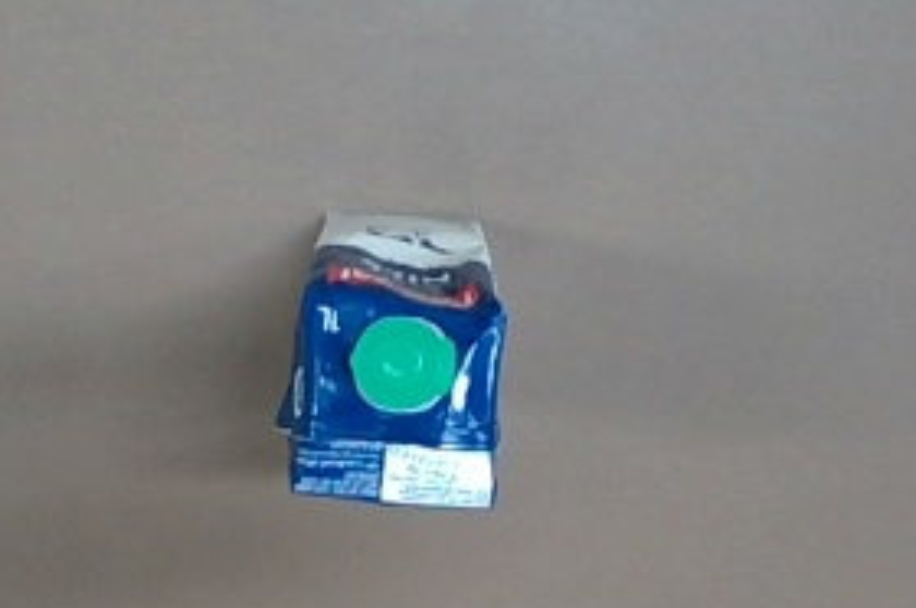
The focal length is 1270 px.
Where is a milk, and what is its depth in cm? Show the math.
Location: (400, 400)
Edge pixels: (296, 354), (498, 366)
Span in pixels = √((498 - 296)² + (366 - 354)²) = 202 px
True span ≈ 6.9 cm
Depth = focal length · true span / span in pixels = 1270 · 6.9 / 202 = 43.4 cm
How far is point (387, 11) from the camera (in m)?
0.59
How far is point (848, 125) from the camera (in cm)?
60.6
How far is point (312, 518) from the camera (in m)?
0.65
